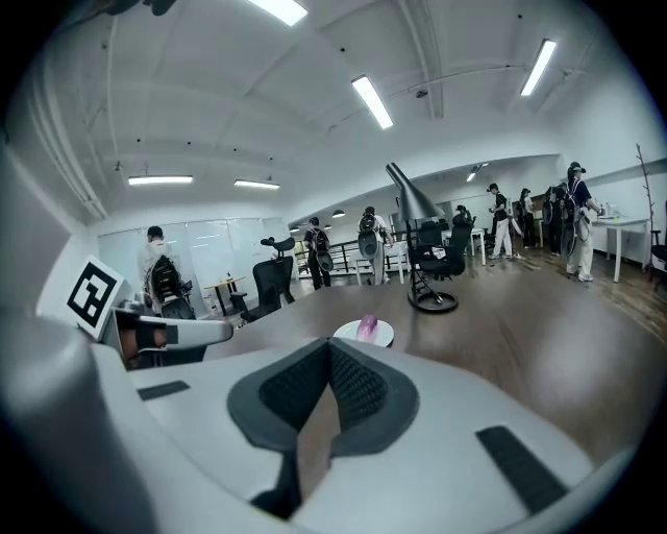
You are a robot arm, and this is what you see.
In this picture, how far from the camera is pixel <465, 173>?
3207 mm
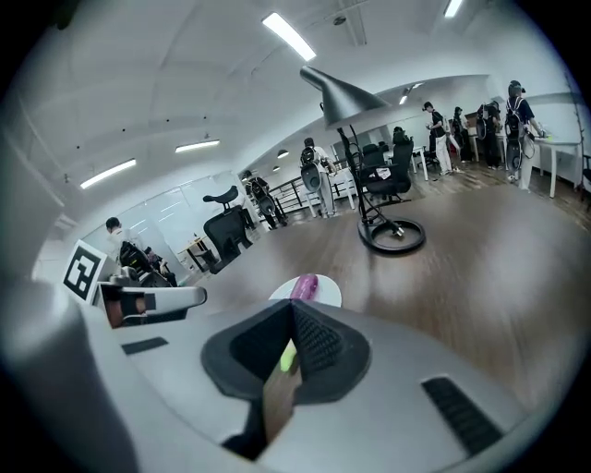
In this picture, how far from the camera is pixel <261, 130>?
3494 mm
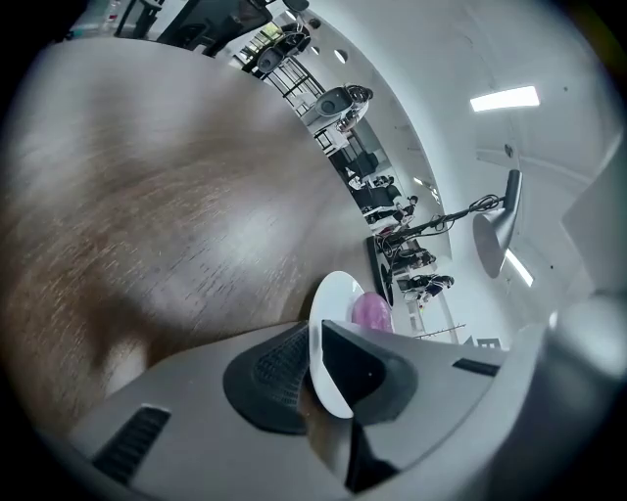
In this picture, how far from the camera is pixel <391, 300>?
387 mm
